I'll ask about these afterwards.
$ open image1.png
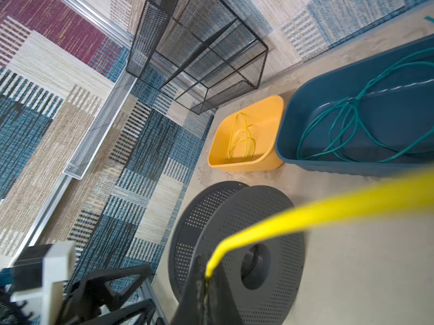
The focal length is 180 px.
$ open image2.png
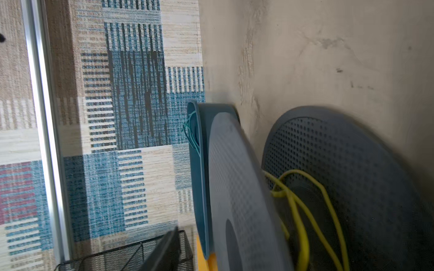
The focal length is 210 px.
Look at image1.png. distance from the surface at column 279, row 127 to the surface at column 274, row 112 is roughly 113 millimeters
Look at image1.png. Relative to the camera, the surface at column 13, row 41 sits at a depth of 509 millimeters.
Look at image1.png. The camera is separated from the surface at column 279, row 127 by 369 millimeters.
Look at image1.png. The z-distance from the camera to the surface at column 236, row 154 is 559 millimeters.
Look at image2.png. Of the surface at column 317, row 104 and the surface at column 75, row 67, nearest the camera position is the surface at column 317, row 104.
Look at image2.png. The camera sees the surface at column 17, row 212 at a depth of 551 millimeters.
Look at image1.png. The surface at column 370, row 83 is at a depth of 301 millimeters.
